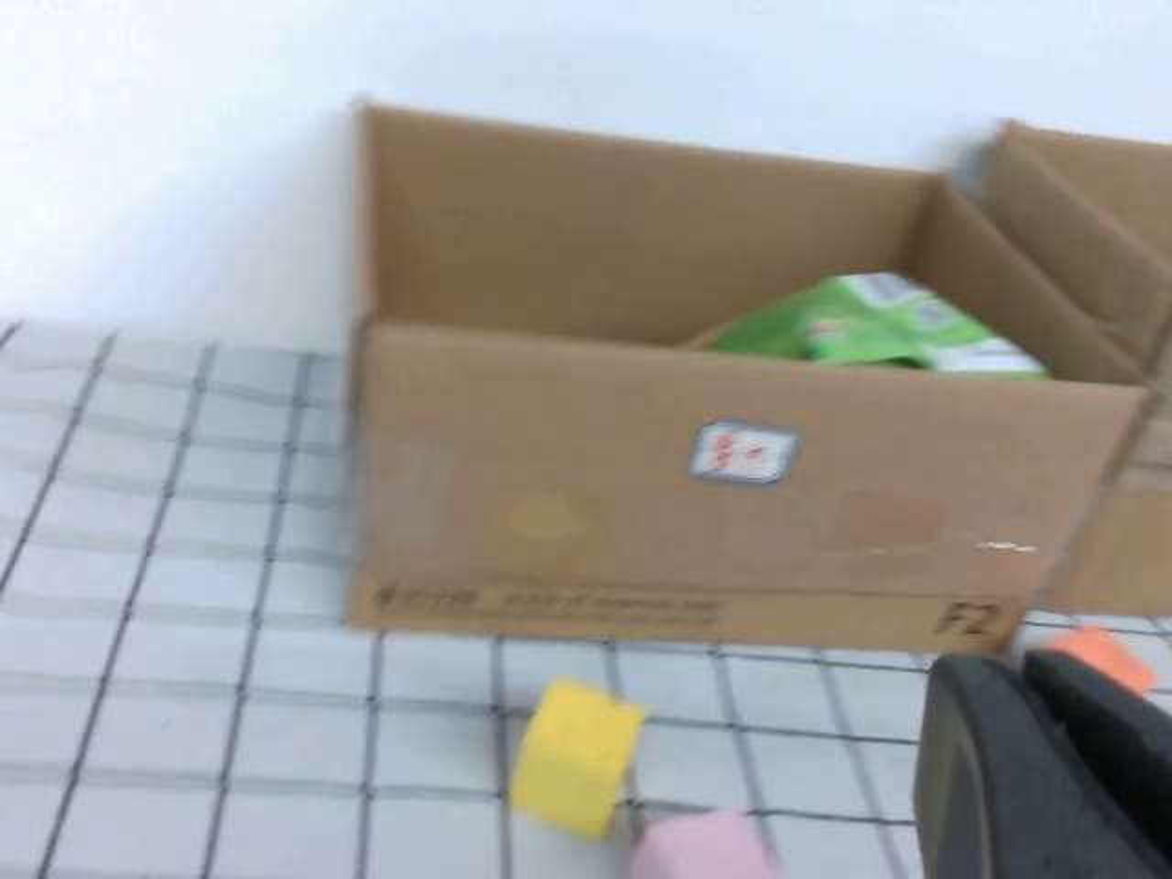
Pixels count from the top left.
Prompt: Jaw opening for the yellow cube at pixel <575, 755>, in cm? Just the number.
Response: 3.5

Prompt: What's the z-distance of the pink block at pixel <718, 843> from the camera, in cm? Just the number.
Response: 35.1

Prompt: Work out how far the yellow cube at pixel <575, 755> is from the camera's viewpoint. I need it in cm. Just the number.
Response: 36.8

